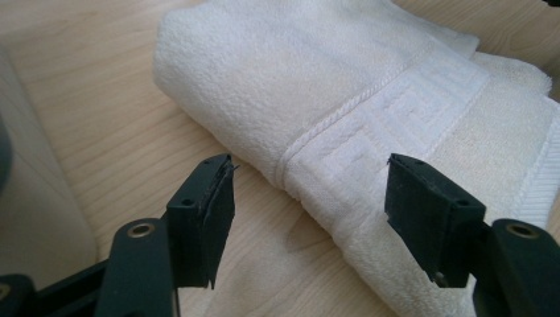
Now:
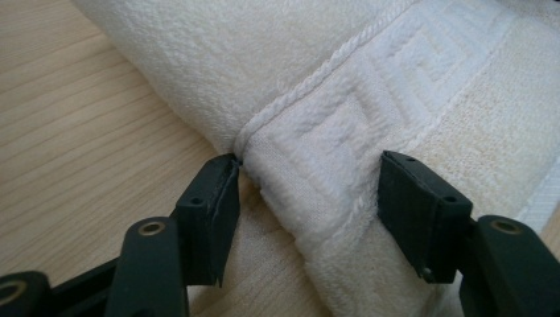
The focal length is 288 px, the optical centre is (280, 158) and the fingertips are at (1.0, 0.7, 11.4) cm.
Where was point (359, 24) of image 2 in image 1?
[360, 87]
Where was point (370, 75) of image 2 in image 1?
[372, 119]
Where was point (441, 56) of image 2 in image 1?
[429, 105]
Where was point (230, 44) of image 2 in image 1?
[268, 101]
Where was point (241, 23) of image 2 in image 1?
[275, 87]
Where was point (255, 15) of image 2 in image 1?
[285, 81]
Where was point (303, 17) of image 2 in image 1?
[319, 83]
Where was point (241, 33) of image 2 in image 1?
[275, 94]
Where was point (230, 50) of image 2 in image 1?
[269, 105]
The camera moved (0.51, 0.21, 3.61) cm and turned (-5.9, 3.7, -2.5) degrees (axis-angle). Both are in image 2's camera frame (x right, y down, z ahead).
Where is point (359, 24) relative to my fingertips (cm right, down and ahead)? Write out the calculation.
In image 1: (360, 87)
Lens distortion: small
Corrected for the turn = (360, 87) rotated by (5.9, -3.7, 2.5) degrees = (346, 59)
Shift in y = 59 - 24 = 35 px
Pixels from centre = 59 - 158 = -99 px
Depth = (focal length · move down - pixels from centre · move ahead) / shift = (288 · 0.21 - (-99) · 3.61) / 35 = (60.48 - (-357.39)) / 35 = 417.87 / 35 = 11.9 cm
Right of the camera = (x - centre x) · depth / focal length = (359 - 280) · 11.9 / 288 = 3.3 cm
Down from the camera = (y - centre y) · depth / focal length = (24 - 158) · 11.9 / 288 = -5.5 cm
Offset = (right, down, depth) - fingertips = (3.3, -5.5, 11.9) - (1.0, 0.7, 11.4) = (2.3, -6.2, 0.5) cm
If I closed now, would that point be between the fingertips? no
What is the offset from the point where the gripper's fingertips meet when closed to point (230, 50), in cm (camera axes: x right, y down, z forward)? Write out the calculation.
In image 1: (269, 105)
Lens distortion: small
Corrected for the turn = (269, 105) rotated by (5.9, -3.7, 2.5) degrees = (253, 72)
Shift in x = 253 - 230 = 23 px
Pixels from centre = 253 - 280 = -27 px
Depth = (focal length · move right - pixels from centre · move ahead) / shift = (288 · 0.51 - (-27) · 3.61) / 23 = (146.88 - (-97.47)) / 23 = 244.35 / 23 = 10.6 cm
Right of the camera = (x - centre x) · depth / focal length = (230 - 280) · 10.6 / 288 = -1.8 cm
Down from the camera = (y - centre y) · depth / focal length = (50 - 158) · 10.6 / 288 = -4.0 cm
Offset = (right, down, depth) - fingertips = (-1.8, -4.0, 10.6) - (1.0, 0.7, 11.4) = (-2.8, -4.7, -0.8) cm
If I closed now, would that point be between the fingertips? no
